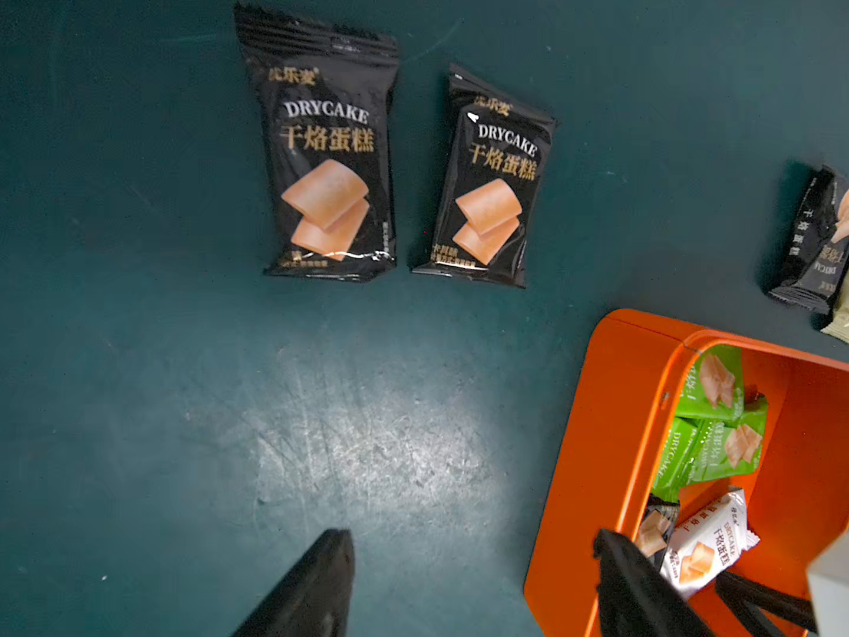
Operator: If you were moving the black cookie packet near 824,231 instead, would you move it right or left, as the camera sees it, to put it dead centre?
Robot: left
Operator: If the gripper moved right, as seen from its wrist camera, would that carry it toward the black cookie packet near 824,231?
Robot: yes
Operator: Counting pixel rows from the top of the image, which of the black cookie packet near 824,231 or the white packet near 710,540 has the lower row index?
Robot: the black cookie packet
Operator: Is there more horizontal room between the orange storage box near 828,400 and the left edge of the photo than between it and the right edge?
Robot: yes
